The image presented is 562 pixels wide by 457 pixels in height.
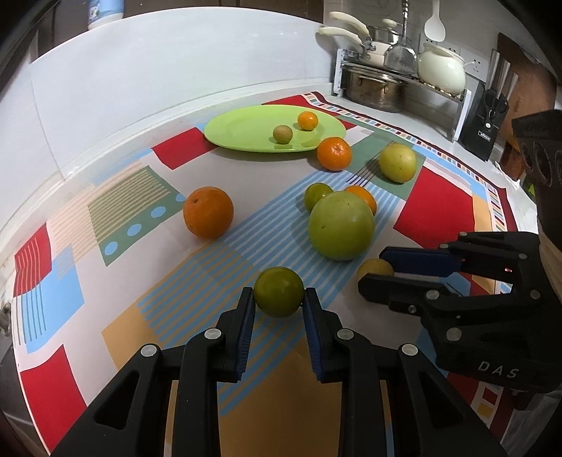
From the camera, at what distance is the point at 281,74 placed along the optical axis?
40.2 centimetres

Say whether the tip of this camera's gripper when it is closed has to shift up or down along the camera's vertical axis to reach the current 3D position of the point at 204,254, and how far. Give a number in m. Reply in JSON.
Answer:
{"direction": "up", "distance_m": 0.023}

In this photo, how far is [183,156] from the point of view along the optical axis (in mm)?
266

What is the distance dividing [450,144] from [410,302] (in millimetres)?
558

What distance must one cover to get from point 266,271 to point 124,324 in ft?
0.37

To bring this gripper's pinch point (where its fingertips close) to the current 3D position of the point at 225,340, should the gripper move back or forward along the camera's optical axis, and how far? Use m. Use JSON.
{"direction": "back", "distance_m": 0.054}

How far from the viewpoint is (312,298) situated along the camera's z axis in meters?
0.11

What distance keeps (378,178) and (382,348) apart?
0.22m

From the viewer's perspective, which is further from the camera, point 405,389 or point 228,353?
point 228,353

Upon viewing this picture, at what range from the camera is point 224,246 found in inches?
6.52

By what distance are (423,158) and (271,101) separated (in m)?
0.33

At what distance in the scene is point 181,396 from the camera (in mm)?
46

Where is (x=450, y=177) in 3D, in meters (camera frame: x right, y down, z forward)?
(0.281, -0.101, 0.260)

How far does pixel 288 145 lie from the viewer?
271mm

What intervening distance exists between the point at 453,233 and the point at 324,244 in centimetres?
16.5

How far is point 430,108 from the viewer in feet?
1.66

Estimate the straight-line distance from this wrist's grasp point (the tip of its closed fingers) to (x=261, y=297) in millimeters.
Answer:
26

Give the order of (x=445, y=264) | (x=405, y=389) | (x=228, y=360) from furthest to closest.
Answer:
(x=445, y=264) → (x=228, y=360) → (x=405, y=389)

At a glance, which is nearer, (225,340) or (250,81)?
(225,340)

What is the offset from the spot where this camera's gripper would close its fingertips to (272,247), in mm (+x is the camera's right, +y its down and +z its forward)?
(-4, -28, 35)

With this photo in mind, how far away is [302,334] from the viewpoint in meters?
0.12

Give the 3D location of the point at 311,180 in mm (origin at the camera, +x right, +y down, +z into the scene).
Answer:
(35, -62, 226)

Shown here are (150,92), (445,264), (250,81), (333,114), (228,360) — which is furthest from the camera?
(333,114)

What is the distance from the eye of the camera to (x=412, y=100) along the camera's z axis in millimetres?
538

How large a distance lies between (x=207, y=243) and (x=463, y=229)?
10.84 inches

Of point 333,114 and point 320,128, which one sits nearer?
point 320,128

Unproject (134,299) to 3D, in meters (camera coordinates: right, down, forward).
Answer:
(-0.108, 0.046, 0.131)
